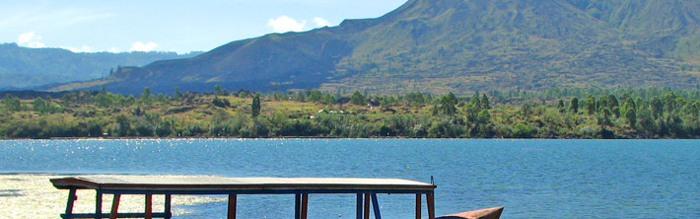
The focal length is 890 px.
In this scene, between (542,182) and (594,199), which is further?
(542,182)

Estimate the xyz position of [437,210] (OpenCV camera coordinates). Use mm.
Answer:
(4644, 5373, 47332)

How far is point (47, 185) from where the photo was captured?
6308 centimetres

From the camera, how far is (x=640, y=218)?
44.1 meters

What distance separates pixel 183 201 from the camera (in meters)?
51.5

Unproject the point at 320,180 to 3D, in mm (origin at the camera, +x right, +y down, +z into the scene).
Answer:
(-906, 2216, 28142)

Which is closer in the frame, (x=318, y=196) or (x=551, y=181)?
(x=318, y=196)

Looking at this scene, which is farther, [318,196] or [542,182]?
[542,182]

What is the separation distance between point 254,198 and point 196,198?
3401 mm

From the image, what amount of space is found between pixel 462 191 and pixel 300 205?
31.3 m

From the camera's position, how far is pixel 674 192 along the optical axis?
59623mm

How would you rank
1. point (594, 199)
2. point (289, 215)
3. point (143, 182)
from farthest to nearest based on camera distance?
point (594, 199) > point (289, 215) > point (143, 182)

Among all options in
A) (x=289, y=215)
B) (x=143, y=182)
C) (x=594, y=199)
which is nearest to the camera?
(x=143, y=182)

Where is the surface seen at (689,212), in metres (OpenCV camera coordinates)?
(18.11, 5.49, 46.90)

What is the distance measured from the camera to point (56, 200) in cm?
5189

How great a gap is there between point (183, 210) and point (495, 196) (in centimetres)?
1982

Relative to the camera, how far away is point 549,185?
64.7 meters

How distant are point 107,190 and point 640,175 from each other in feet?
207

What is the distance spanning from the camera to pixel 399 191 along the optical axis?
97.2ft

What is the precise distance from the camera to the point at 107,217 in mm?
26366

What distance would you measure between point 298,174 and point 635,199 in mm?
33996

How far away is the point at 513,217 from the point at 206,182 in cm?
2239

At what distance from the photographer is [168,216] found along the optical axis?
91.3ft
